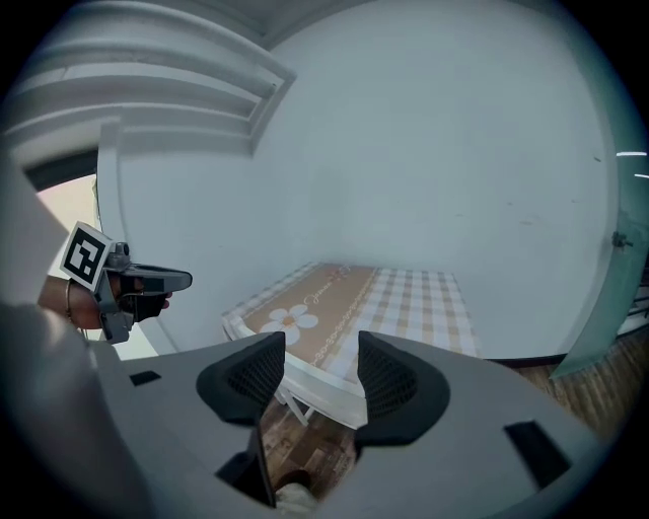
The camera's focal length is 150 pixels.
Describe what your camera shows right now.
My gripper's two dark jaws are pointed toward a small table with a checked, flower-decorated cover, set against a plain white wall. On the left, a hand holds another gripper-like device with a black-and-white square marker on it. There is wood-look flooring below and a greenish glass panel on the right.
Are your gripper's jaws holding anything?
No, they're empty.
which is nearer, the point at column 327, row 393 or pixel column 418, row 220
point at column 327, row 393
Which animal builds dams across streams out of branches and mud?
The beaver
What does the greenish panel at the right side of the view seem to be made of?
Glass
What distance is pixel column 216, row 202 from the camera at in centimetres?
85.9
